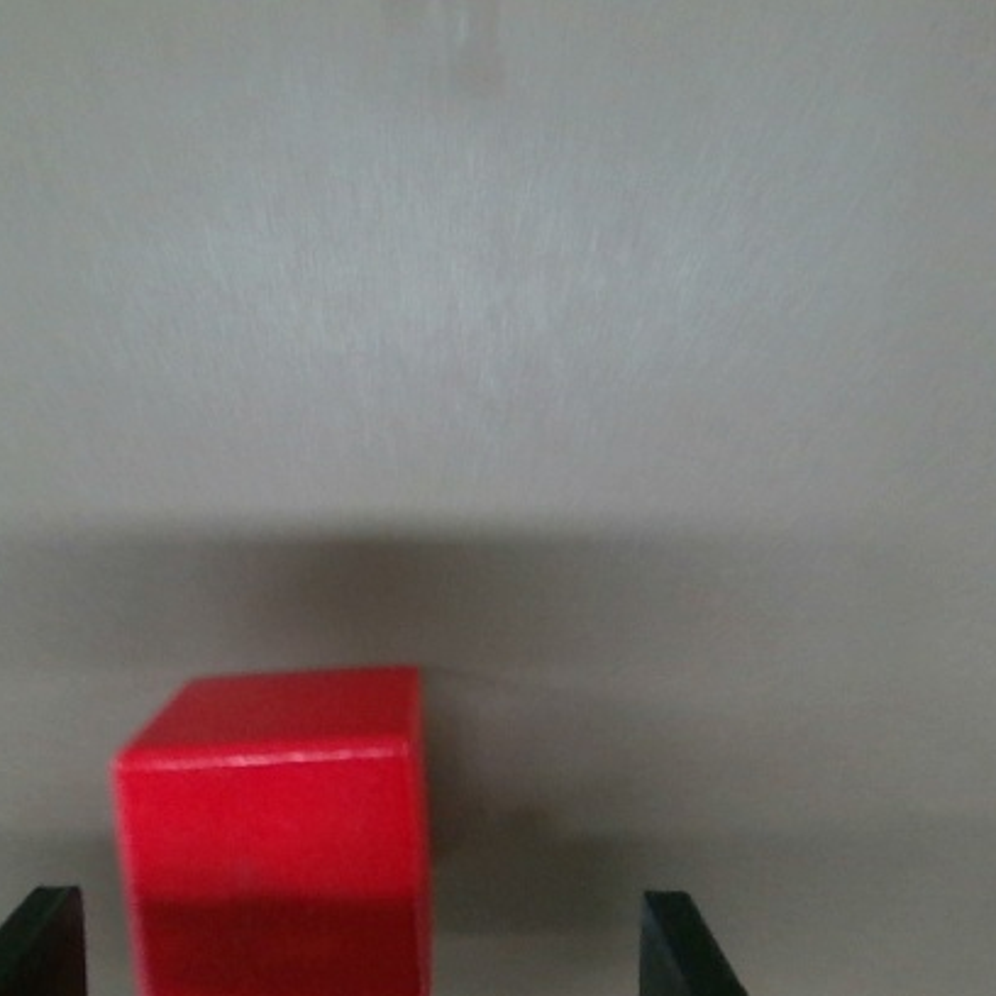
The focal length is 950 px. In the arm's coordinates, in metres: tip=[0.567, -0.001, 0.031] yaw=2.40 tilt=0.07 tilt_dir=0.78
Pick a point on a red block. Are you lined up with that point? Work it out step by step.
Red block: at (267, 799)
Where the gripper would land: (365, 912)
Offset right in the image: about -0.013 m
Offset up in the image: about 0.027 m
Image right, in the arm's axes = (cos(yaw), sin(yaw)) = (cos(2.40), sin(2.40)) = (-0.737, 0.675)
Image up, in the arm's axes = (-sin(yaw), cos(yaw)) = (-0.675, -0.737)
Move = offset right * image right + offset up * image up = -0.013 * (-0.737, 0.675) + 0.027 * (-0.675, -0.737) = (-0.009, -0.029) m
Goal = tip + move = (0.567, -0.001) + (-0.009, -0.029) = (0.558, -0.030) m
Distance to move = sqrt((-0.009)^2 + (-0.029)^2) = 0.030 m
Lined up (within 0.02 m)? 0.030 >= 0.02, so no
